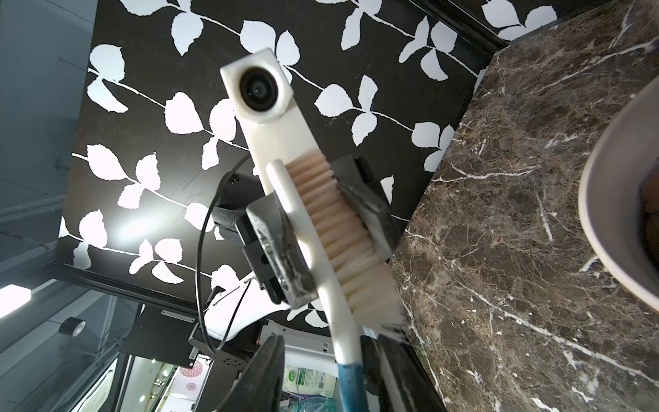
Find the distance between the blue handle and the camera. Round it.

8 centimeters.

